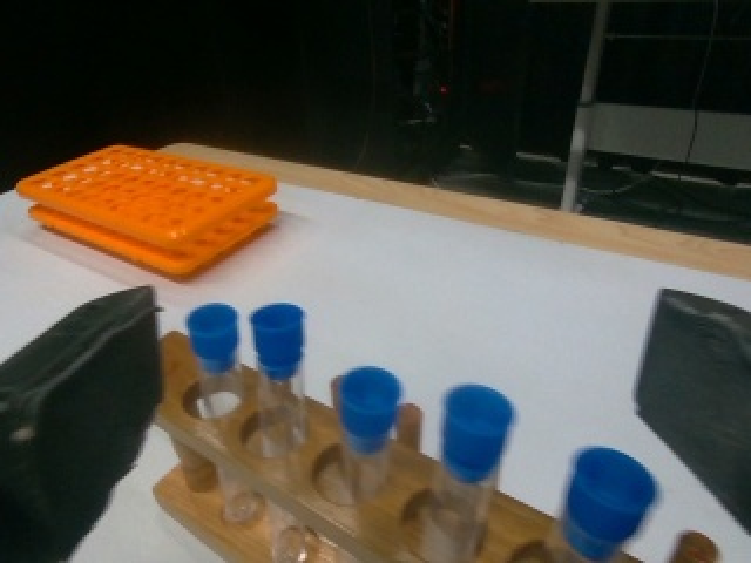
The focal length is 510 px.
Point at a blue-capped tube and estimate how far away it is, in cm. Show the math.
Location: (477, 407)
Opposite edges: (437, 470), (495, 480)
Apparent size = sqrt((495 - 437)^2 + (480 - 470)^2) = 59 px
Real size: about 1.4 cm
Distance = focal length * real size / apparent size = 510 * 1.4 / 59 = 12.1 cm
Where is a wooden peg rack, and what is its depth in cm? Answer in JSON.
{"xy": [369, 531], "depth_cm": 13.5}
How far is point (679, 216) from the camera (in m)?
1.701
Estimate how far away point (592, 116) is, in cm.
157.4
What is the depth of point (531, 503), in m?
0.230
